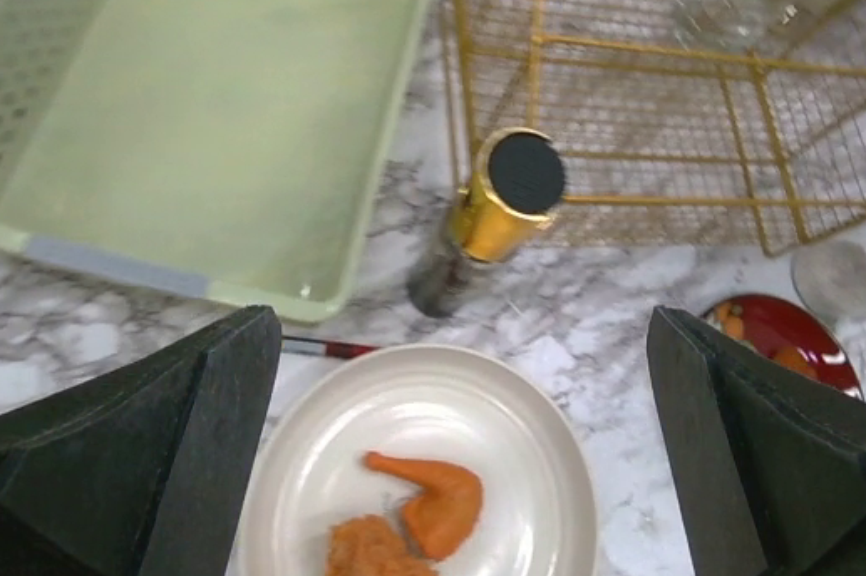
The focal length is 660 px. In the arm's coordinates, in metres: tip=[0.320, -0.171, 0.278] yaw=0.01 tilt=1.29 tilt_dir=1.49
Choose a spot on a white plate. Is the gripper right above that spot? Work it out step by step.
White plate: at (424, 401)
Going straight down, the gripper lands at: (343, 443)
Error right in the picture: about 0.046 m
Error up in the picture: about 0.027 m
Picture right, in the arm's axes = (cos(yaw), sin(yaw)) = (cos(0.01), sin(0.01)) = (1.000, 0.010)
Picture up, in the arm's axes = (-sin(yaw), cos(yaw)) = (-0.010, 1.000)
Move = error right * picture right + error up * picture up = 0.046 * (1.000, 0.010) + 0.027 * (-0.010, 1.000) = (0.046, 0.027) m
Goal = tip + move = (0.320, -0.171) + (0.046, 0.027) = (0.366, -0.144) m
Distance to move = sqrt(0.046^2 + 0.027^2) = 0.053 m
Lined up (within 0.02 m)? 0.053 >= 0.02, so no
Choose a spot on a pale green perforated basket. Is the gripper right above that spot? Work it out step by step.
Pale green perforated basket: at (178, 82)
Going straight down, the gripper lands at: (343, 443)
Error right in the picture: about -0.126 m
Error up in the picture: about 0.219 m
Picture right, in the arm's axes = (cos(yaw), sin(yaw)) = (cos(0.01), sin(0.01)) = (1.000, 0.010)
Picture up, in the arm's axes = (-sin(yaw), cos(yaw)) = (-0.010, 1.000)
Move = error right * picture right + error up * picture up = -0.126 * (1.000, 0.010) + 0.219 * (-0.010, 1.000) = (-0.128, 0.218) m
Goal = tip + move = (0.320, -0.171) + (-0.128, 0.218) = (0.192, 0.047) m
Distance to move = sqrt((-0.128)^2 + 0.218^2) = 0.253 m
Lined up (within 0.02 m)? 0.253 >= 0.02, so no
